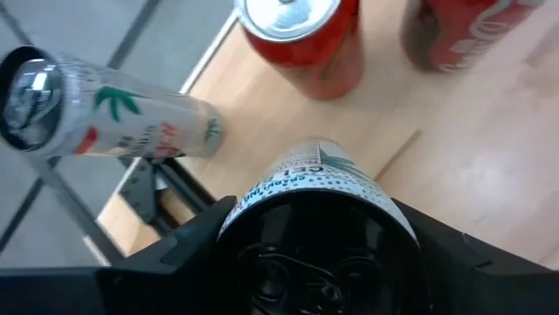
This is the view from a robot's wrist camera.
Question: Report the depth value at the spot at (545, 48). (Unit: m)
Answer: 0.237

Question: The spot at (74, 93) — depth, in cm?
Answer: 13.8

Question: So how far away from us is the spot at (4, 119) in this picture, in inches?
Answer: 5.7

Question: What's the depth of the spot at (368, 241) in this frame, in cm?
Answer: 6.9

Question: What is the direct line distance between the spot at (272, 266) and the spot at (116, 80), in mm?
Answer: 152

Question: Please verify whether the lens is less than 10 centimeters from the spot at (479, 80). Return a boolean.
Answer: False

